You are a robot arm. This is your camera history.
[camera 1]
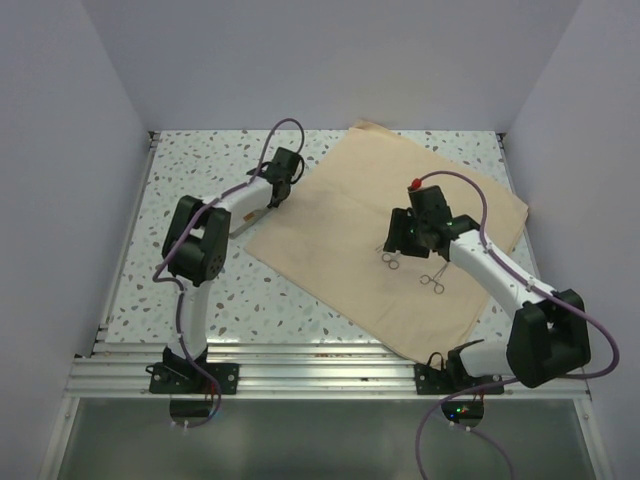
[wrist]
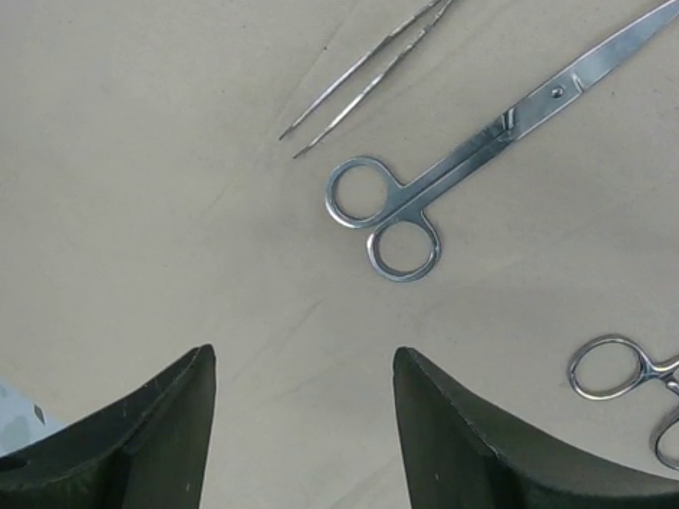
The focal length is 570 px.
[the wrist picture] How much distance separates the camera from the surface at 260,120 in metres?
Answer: 0.222 metres.
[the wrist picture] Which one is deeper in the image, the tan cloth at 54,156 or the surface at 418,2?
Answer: The tan cloth at 54,156.
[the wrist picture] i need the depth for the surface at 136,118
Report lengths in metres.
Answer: 0.234 metres.
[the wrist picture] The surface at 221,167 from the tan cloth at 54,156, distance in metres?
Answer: 0.081 metres.
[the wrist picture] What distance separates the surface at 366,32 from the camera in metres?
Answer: 0.204 metres.
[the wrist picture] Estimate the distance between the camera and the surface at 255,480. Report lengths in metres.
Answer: 0.276 metres.
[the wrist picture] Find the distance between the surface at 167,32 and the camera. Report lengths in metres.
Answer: 0.220 metres.
